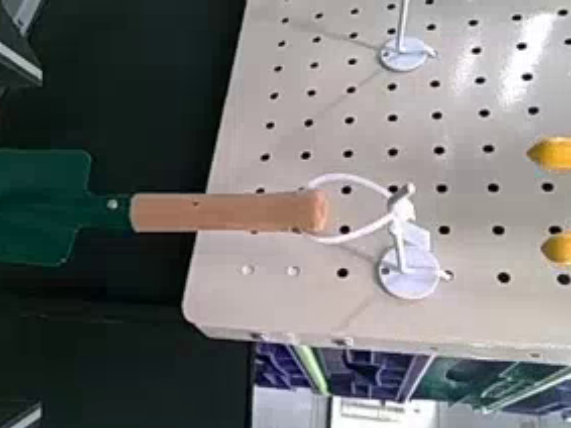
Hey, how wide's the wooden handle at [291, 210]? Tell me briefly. About 1.5 centimeters.
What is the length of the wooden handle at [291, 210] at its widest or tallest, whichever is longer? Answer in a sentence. It's 8.8 centimeters long.
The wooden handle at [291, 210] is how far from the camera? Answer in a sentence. Its depth is about 18.4 centimeters.
